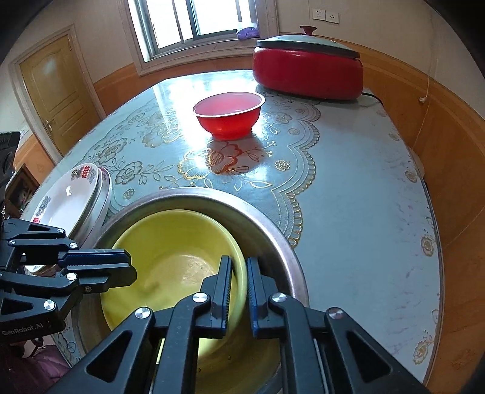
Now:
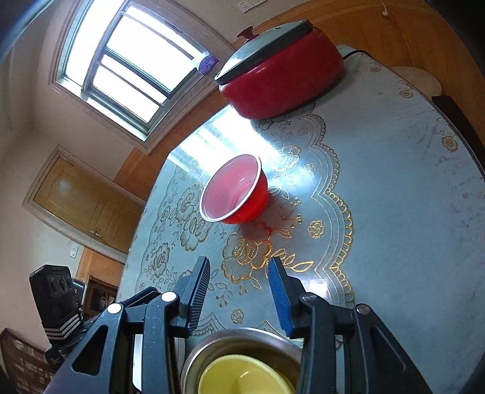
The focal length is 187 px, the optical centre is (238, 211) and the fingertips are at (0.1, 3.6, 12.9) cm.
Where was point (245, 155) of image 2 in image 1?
[252, 94]
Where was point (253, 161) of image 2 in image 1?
[256, 99]
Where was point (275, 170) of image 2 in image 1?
[263, 120]
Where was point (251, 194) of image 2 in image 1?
[245, 113]
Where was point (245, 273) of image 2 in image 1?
[201, 174]
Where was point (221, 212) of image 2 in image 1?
[210, 113]
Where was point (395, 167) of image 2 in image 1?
[362, 162]
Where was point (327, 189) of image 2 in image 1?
[302, 147]
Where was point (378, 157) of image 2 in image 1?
[352, 151]
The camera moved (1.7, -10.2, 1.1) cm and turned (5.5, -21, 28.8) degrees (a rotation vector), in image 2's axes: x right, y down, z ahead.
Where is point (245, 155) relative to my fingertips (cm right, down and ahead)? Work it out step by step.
In image 1: (252, 94)
Lens distortion: too large to triangulate
Depth by eye: about 27.2 cm
Right of the camera: about 1.1 cm
Down from the camera: about -8.4 cm
From the fingertips = (right, down, depth) - fingertips = (1.1, -8.4, 27.2) - (0.1, 3.6, 12.9) = (1.0, -12.0, 14.3) cm
Between the fingers? no
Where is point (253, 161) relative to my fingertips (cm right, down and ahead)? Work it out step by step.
In image 1: (256, 99)
Lens distortion: too large to triangulate
Depth by eye: about 26.1 cm
Right of the camera: about 2.2 cm
Down from the camera: about -7.1 cm
From the fingertips = (right, down, depth) - fingertips = (2.2, -7.1, 26.1) - (0.1, 3.6, 12.9) = (2.1, -10.7, 13.2) cm
Between the fingers? no
